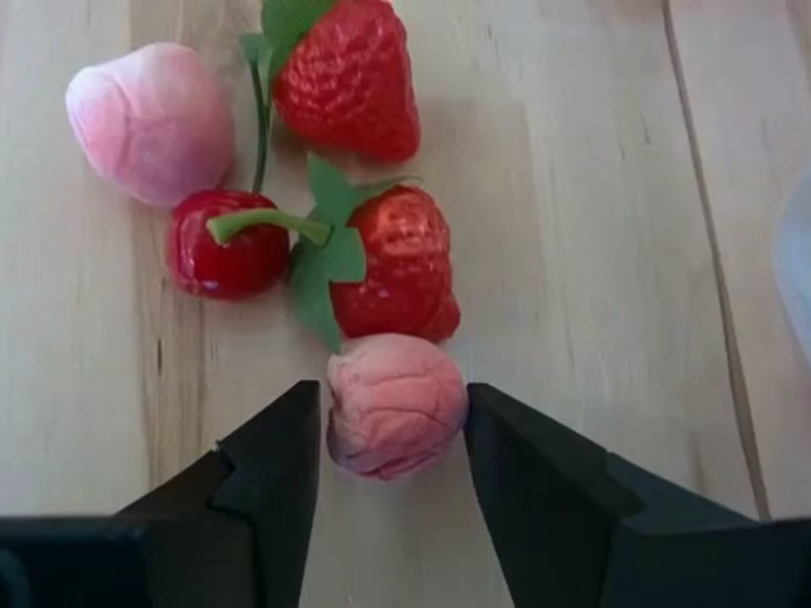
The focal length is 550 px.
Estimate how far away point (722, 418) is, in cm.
12.0
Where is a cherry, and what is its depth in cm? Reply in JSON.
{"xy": [225, 252], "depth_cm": 10.3}
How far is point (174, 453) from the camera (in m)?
0.113
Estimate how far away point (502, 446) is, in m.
0.087
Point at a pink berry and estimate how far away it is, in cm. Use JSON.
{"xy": [391, 402], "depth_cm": 9.6}
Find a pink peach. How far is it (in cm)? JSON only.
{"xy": [151, 122], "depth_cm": 10.5}
